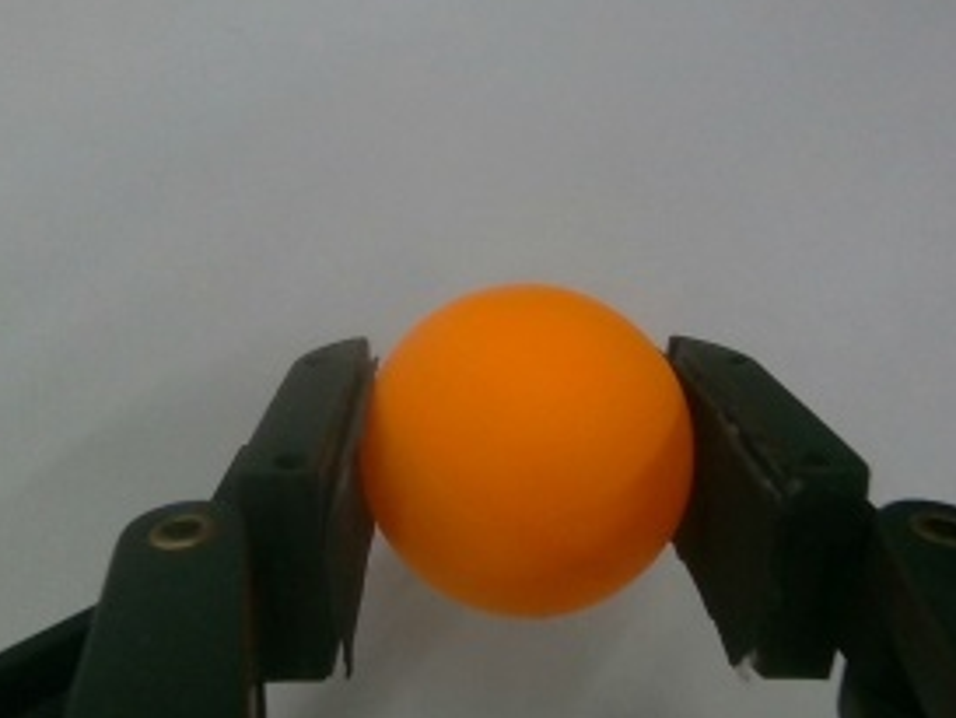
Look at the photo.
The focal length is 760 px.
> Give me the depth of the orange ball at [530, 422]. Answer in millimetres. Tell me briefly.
From where the picture was taken, the orange ball at [530, 422] is about 67 millimetres away.
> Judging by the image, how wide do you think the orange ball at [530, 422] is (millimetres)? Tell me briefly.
Side to side, the width of the orange ball at [530, 422] is about 34 millimetres.
